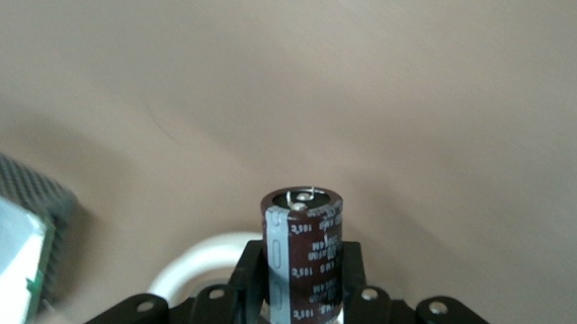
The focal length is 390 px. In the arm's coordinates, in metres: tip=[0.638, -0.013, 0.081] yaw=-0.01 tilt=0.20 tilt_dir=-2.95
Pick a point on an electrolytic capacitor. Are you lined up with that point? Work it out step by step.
Electrolytic capacitor: at (302, 256)
Going straight down, the gripper lands at: (302, 277)
Offset right in the picture ≈ 0.008 m
Offset up in the picture ≈ 0.022 m
Picture right, in the arm's axes = (cos(yaw), sin(yaw)) = (cos(-0.01), sin(-0.01)) = (1.000, -0.010)
Picture up, in the arm's axes = (-sin(yaw), cos(yaw)) = (0.010, 1.000)
Move = offset right × picture right + offset up × picture up = 0.008 × (1.000, -0.010) + 0.022 × (0.010, 1.000) = (0.008, 0.022) m
Goal = tip + move = (0.638, -0.013) + (0.008, 0.022) = (0.646, 0.009) m
Distance to move = √(0.008² + 0.022²) = 0.023 m
Lined up (within 0.02 m)? 0.023 ≥ 0.02, so no
